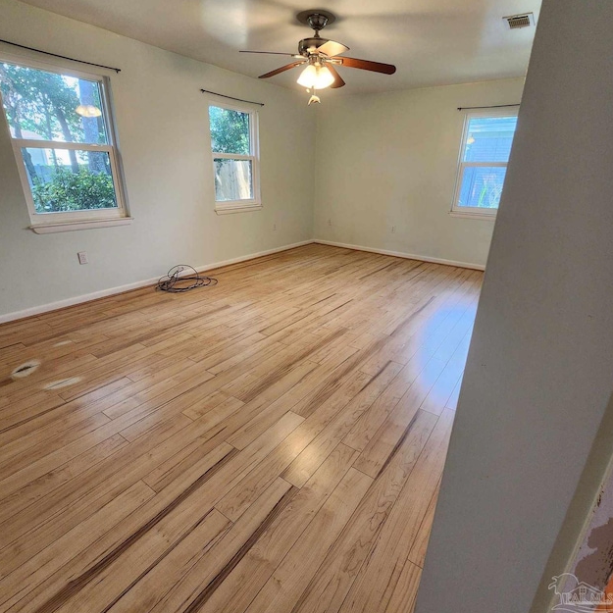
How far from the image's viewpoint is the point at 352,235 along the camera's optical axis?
596cm

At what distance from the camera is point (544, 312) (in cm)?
39

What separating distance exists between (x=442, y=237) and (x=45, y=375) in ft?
16.4

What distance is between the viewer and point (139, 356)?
2454mm

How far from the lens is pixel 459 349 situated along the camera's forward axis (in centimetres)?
263

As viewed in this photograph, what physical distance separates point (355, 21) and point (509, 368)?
3.32 metres

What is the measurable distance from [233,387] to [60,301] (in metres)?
2.29

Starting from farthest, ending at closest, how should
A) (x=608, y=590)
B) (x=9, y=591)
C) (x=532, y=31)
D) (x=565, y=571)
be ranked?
(x=532, y=31) → (x=9, y=591) → (x=608, y=590) → (x=565, y=571)

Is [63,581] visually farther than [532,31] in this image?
No

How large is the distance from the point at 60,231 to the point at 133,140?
1169 mm

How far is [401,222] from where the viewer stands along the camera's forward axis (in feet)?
17.7

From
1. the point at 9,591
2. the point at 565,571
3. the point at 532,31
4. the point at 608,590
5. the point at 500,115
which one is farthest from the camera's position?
the point at 500,115

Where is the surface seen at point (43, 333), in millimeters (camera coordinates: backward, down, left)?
(-2739, 223, 2144)

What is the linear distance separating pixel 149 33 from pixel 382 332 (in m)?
3.45

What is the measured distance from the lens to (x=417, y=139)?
4918 millimetres

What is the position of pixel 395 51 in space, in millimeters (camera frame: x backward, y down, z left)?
(-3331, -2563, -899)

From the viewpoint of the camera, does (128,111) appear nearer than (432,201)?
Yes

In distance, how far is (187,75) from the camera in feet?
12.2

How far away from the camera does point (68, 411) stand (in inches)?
73.7

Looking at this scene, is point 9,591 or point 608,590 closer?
point 608,590

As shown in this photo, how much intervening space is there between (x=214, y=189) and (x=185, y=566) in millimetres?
4082

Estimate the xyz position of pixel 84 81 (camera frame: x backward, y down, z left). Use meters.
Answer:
(-3.05, -2.06, 2.03)

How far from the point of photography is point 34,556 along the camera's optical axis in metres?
1.18
